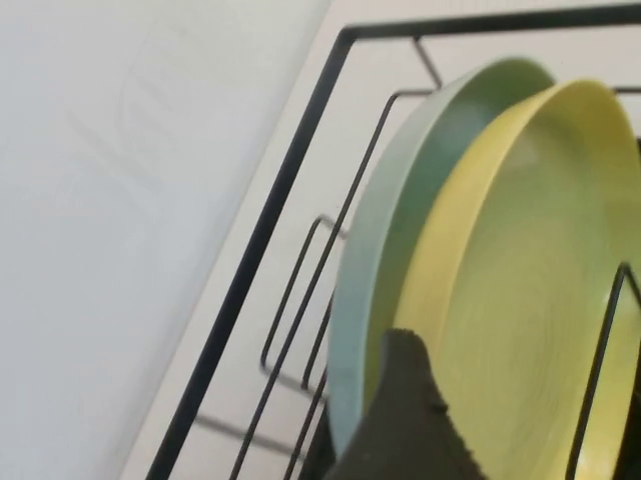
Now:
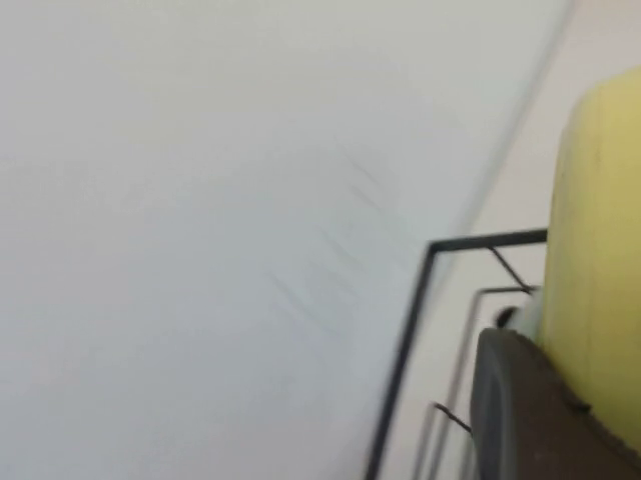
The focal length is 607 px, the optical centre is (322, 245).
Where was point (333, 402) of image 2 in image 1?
[143, 289]
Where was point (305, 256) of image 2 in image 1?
[89, 135]
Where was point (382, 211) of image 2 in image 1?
[177, 83]
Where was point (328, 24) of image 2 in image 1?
out of view
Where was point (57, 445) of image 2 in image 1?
out of view
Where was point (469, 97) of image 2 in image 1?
out of view
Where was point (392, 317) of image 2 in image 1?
[201, 197]
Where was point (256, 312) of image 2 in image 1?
[35, 199]
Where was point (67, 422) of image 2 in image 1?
out of view
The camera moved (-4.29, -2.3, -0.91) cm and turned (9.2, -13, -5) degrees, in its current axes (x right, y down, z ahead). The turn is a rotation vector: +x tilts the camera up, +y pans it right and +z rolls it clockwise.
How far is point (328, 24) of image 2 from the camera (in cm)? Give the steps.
In image 1: out of view, so can't triangulate
Estimated depth ≈ 46.7 cm
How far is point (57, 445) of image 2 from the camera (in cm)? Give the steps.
In image 1: out of view, so can't triangulate
Estimated depth ≈ 34.9 cm
